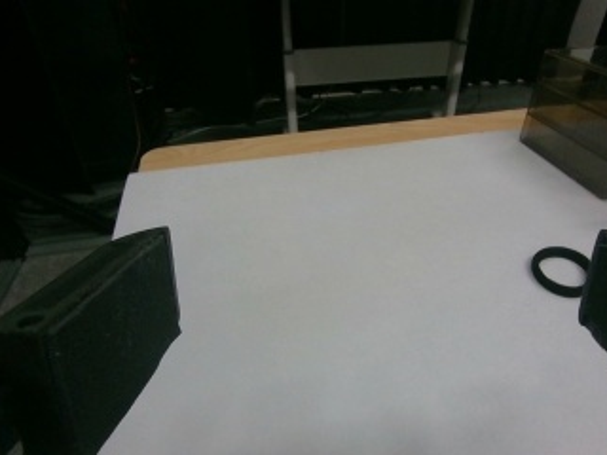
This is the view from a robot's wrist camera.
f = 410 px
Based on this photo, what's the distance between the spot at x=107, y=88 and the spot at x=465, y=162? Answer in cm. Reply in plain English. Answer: About 130.8 cm apart.
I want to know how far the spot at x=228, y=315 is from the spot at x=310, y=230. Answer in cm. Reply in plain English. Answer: ~10.5 cm
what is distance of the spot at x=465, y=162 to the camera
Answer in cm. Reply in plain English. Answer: The camera is 42.9 cm from the spot at x=465, y=162.
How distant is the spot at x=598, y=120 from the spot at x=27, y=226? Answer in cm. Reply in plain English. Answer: Estimated: 167.1 cm.
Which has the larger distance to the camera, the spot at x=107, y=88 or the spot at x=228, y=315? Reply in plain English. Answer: The spot at x=107, y=88 is further away.
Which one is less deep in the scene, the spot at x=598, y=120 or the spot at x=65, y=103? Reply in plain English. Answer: The spot at x=598, y=120, I think.
